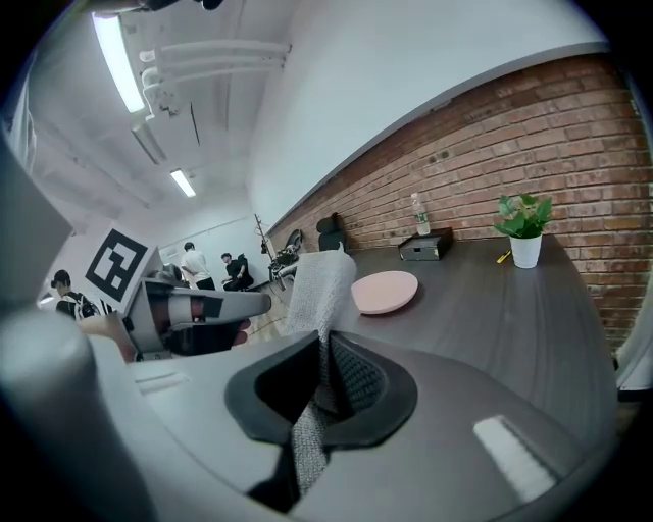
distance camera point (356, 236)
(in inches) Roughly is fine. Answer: 53 inches
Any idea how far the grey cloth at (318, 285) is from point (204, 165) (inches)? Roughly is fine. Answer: 157 inches
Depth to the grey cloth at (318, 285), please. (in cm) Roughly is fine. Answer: 12 centimetres
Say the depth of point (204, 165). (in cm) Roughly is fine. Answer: 248 centimetres
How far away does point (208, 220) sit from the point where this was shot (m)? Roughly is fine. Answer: 3.60 metres
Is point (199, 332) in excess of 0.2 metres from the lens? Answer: no
